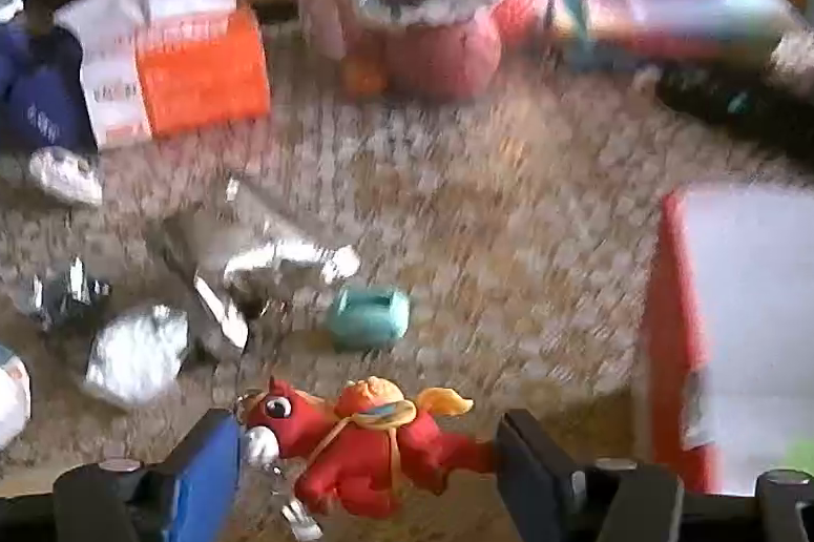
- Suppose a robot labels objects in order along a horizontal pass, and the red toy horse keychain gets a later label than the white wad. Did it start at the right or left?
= left
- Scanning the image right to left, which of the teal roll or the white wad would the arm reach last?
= the white wad
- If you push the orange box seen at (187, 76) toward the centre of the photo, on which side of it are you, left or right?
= left
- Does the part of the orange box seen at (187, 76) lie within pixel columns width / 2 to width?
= no
